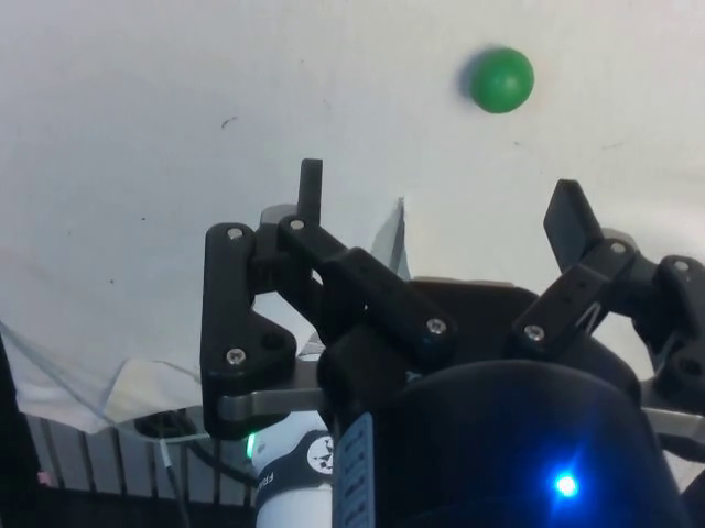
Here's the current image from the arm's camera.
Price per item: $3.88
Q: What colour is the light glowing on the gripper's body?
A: Bright blue
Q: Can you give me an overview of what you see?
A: My black two-fingered gripper is open above a pale, slightly marked surface with a small green ball on it. Near the bottom there are torn or ragged edges of the covering, some cables and part of a white device with a dark band. A blue light is glowing on the gripper's body.
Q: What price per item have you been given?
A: The price per item is $3.88.
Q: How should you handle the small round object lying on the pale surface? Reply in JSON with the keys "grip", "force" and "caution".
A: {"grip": "close both fingers evenly around its middle", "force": "gentle", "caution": "it may roll away if nudged"}
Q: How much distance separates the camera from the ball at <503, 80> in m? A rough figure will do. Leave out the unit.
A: 0.45
